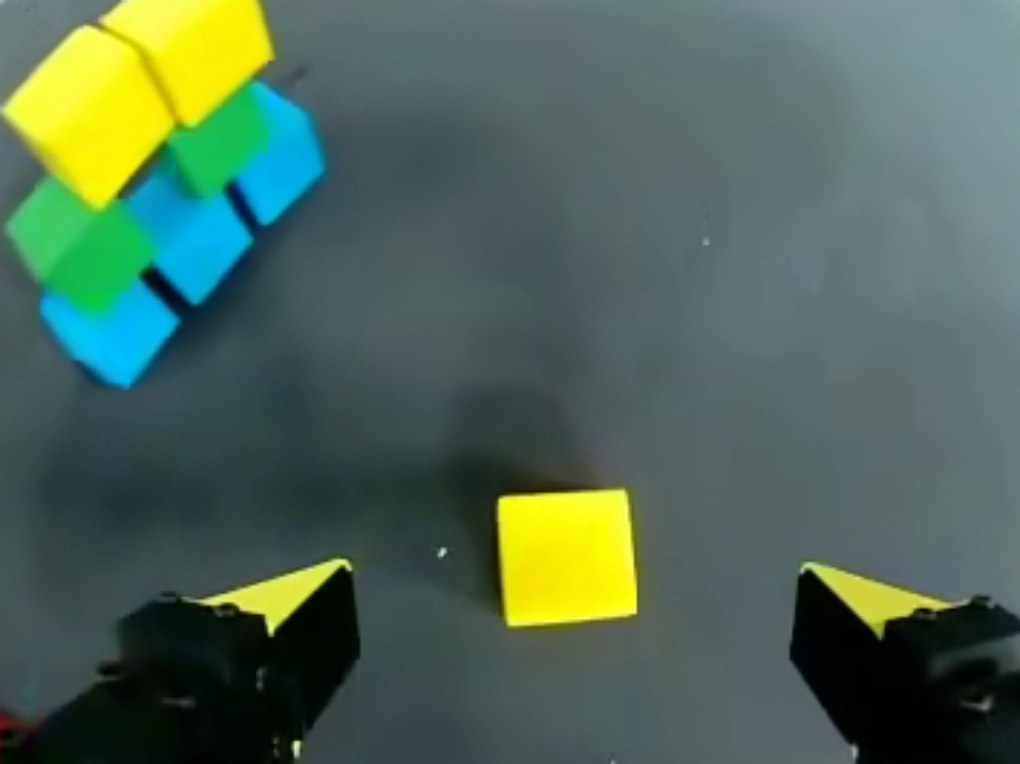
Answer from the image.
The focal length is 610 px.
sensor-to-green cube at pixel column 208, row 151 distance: 13.9 centimetres
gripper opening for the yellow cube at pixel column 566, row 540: 3.0 centimetres
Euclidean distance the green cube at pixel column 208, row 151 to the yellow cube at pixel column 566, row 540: 13.9 centimetres
